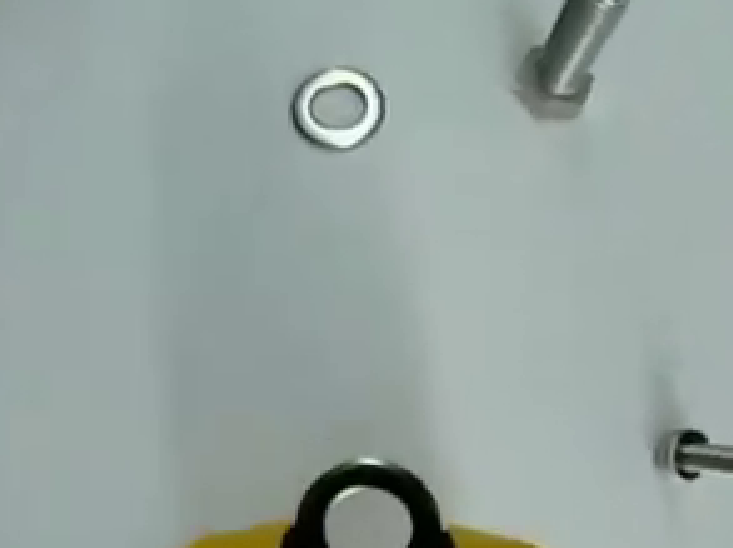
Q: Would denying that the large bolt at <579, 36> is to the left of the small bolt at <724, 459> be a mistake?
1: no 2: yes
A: 2
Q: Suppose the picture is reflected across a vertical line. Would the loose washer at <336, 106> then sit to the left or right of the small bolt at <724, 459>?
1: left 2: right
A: 2
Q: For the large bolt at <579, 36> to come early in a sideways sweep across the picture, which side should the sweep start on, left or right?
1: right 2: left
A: 1
